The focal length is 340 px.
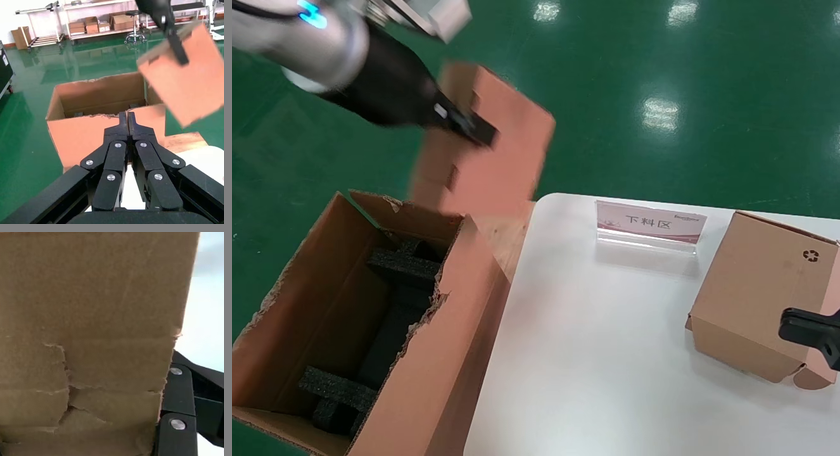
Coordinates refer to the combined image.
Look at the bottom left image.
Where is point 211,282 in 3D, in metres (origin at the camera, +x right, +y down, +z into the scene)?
(0.139, -0.088, 0.523)

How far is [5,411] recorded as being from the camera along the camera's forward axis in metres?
0.093

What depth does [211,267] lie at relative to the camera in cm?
52.2

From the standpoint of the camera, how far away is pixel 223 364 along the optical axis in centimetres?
53.8

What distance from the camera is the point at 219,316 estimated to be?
1.733ft

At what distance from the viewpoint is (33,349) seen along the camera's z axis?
8.2cm

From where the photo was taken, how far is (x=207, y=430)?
0.437ft

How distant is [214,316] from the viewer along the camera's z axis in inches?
20.77

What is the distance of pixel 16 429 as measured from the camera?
9.8 cm

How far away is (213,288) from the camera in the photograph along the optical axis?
52.4 centimetres
